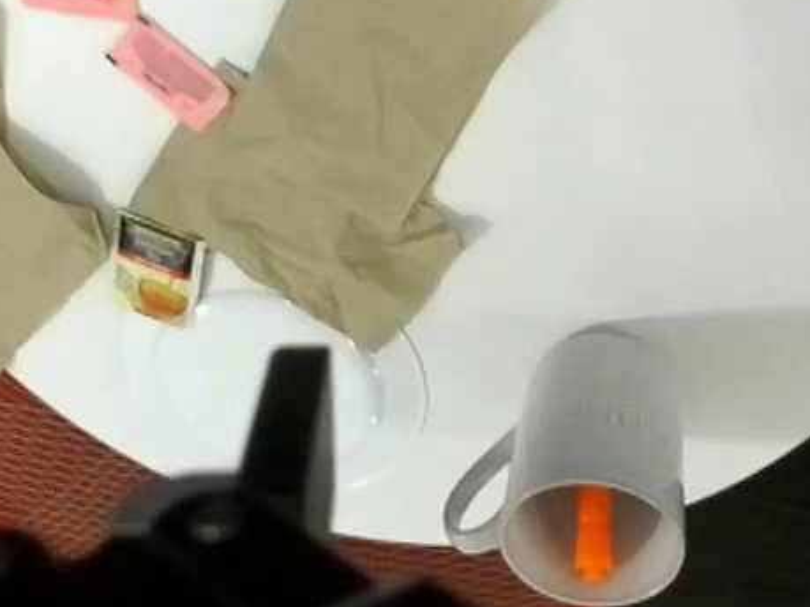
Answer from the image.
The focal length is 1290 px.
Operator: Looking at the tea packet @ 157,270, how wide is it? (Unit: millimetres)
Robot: I'd put it at 51 mm.
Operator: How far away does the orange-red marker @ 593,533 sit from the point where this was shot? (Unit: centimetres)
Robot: Maybe 66.3 cm.
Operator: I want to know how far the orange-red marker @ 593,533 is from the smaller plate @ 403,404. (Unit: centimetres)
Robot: My estimate is 14.7 cm.
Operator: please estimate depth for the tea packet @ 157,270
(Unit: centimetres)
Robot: It's 72.1 cm away.
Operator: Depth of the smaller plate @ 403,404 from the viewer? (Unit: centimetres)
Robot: I'd estimate 75.6 cm.
